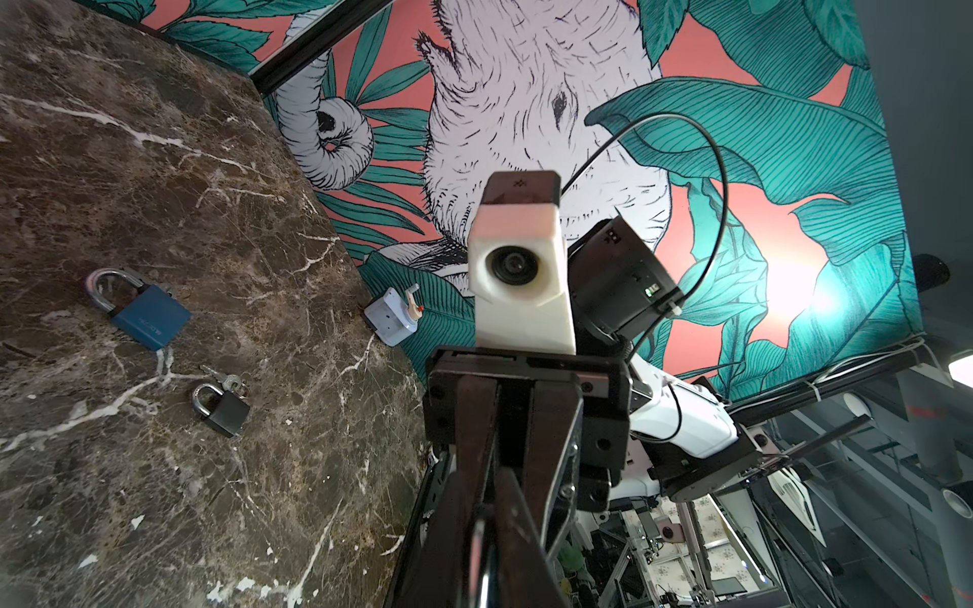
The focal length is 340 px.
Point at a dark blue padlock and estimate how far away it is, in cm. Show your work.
Position in the image: (153, 317)
Endpoints: (117, 326), (148, 283)
Apparent size = sqrt((148 - 117)^2 + (326 - 283)^2) = 53 px
Real size ≈ 4.2 cm
Distance from the camera = focal length * real size / apparent size = 340 * 4.2 / 53 = 26.9 cm
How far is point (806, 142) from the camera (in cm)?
59.8
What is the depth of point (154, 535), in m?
0.247
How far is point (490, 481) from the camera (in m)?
0.125
